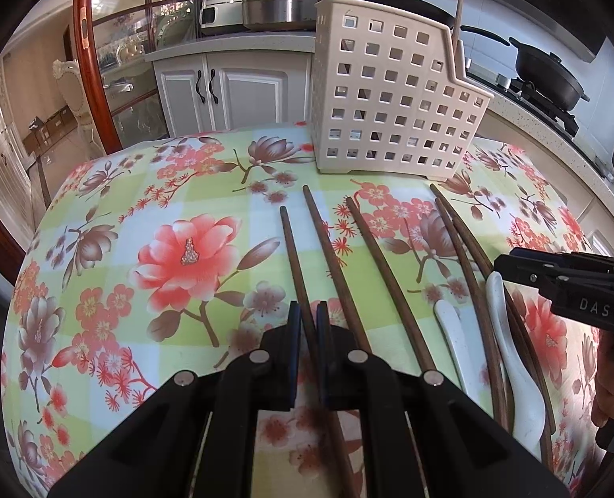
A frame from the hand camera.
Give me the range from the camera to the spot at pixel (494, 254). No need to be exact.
Approximately 16 cm.
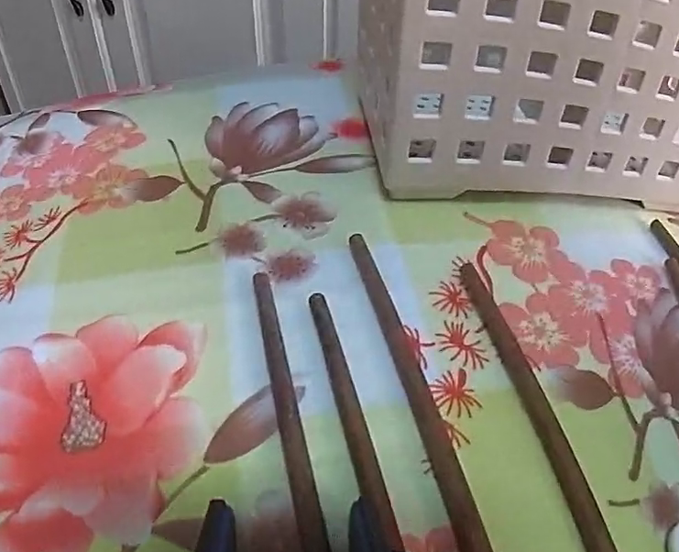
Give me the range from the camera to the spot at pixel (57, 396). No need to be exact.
Approximately 14 cm.
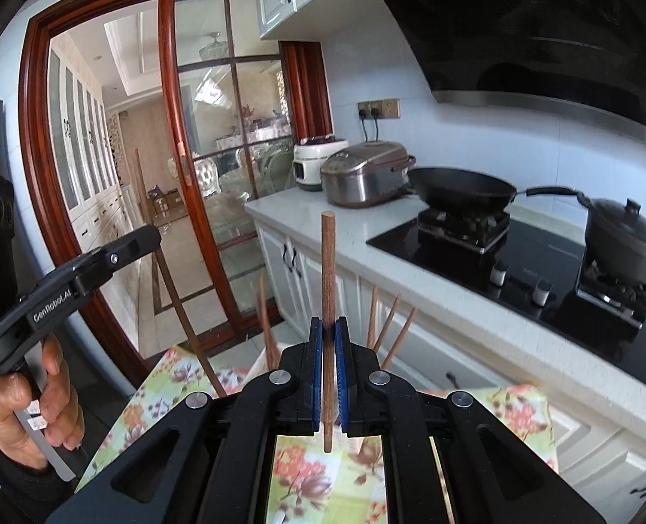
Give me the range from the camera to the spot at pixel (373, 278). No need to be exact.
Approximately 58 cm.
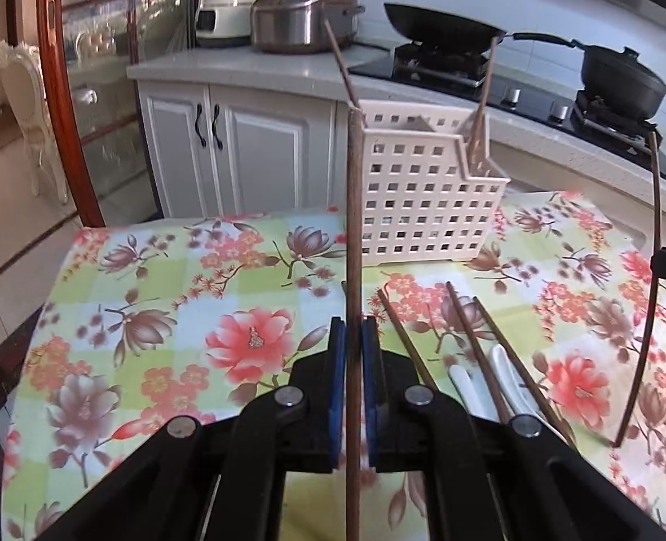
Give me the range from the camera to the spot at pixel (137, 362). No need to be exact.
Approximately 25 cm.
